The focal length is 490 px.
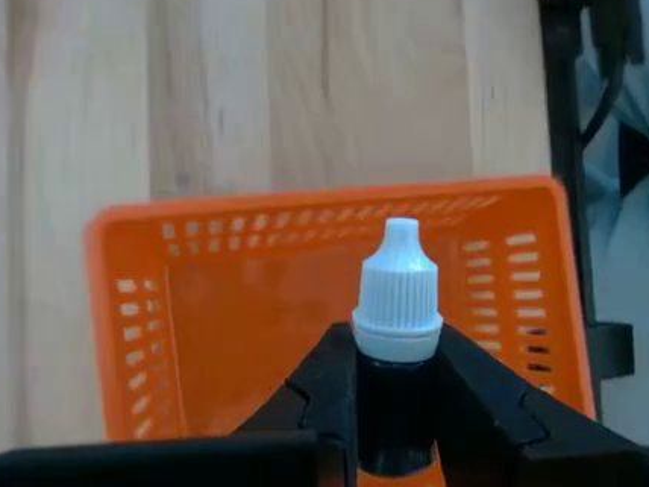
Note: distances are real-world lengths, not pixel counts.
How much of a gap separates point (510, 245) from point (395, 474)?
120mm

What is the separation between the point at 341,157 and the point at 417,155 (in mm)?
36

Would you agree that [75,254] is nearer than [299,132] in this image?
Yes

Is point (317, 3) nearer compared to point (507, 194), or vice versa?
point (507, 194)

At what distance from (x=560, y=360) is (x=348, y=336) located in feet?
0.359

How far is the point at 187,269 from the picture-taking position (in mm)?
187

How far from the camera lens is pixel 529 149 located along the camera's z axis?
0.774 feet

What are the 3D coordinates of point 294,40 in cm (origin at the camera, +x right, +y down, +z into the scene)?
(-1.2, -8.6, 21.0)

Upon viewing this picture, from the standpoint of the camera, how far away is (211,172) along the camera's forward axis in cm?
19.6

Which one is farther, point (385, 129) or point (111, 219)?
point (385, 129)

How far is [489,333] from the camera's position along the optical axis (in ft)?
0.657

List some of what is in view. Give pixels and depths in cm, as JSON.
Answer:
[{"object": "small dark bottle", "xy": [398, 375], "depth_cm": 8.7}, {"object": "white cap", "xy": [398, 290], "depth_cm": 8.8}]

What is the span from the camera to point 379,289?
0.292ft

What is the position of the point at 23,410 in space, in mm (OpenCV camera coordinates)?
(-104, 58, 173)

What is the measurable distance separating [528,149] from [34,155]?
0.211m

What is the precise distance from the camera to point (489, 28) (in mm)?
236

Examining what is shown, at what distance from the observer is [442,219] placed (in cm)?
19.1

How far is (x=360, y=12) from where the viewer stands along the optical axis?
0.219 m
